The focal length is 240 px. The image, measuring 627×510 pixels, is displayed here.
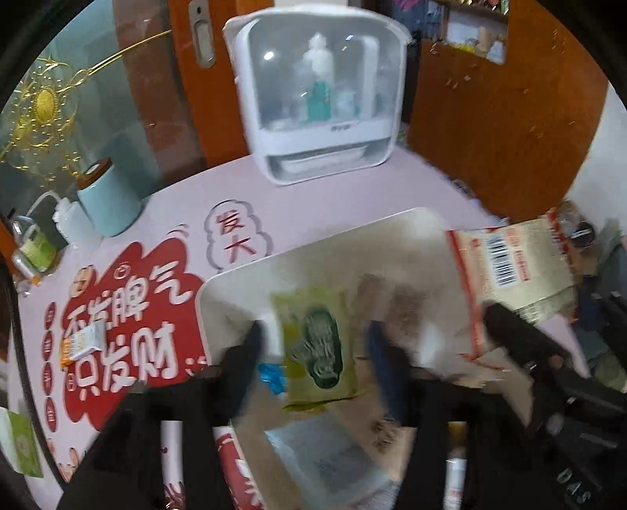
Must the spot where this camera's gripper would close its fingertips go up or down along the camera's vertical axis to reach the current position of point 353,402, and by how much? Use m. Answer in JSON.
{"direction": "down", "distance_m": 0.061}

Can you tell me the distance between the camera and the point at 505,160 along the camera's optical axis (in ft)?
3.58

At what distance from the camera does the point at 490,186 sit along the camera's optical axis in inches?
50.95

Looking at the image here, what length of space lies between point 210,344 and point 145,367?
0.509 feet

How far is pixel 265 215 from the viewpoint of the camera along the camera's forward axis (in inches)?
14.17

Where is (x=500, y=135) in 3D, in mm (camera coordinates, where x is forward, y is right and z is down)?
(1030, 1227, -851)

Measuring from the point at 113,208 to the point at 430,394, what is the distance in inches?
19.67

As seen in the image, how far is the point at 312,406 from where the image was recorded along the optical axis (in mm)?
151

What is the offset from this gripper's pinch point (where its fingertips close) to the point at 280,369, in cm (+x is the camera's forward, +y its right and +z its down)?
(8.0, -2.9, 6.2)

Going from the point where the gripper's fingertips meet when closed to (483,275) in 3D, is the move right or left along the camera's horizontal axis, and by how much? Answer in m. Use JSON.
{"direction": "right", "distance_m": 0.084}

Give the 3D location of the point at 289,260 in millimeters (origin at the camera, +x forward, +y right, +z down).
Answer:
(210, -20, -5)

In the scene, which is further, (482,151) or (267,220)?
(482,151)

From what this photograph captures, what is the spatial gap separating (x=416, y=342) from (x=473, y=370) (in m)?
0.06

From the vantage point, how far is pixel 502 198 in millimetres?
1232

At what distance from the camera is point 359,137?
342 mm

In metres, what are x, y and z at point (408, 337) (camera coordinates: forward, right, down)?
(0.189, 0.082, 0.061)

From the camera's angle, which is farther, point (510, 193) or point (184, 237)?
point (510, 193)

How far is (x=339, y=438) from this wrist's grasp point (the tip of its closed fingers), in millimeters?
87

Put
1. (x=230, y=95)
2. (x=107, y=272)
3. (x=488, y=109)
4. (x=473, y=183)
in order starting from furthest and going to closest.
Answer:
(x=473, y=183) → (x=488, y=109) → (x=230, y=95) → (x=107, y=272)

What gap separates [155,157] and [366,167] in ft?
1.51

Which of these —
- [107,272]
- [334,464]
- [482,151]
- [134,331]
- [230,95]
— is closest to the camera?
[334,464]

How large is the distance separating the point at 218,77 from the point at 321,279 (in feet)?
1.40

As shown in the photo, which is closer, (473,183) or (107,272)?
(107,272)

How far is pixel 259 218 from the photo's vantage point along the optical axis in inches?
14.04

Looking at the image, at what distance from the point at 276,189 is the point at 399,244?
0.768 ft

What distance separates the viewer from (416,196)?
37.8cm

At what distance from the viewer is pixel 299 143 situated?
321 mm
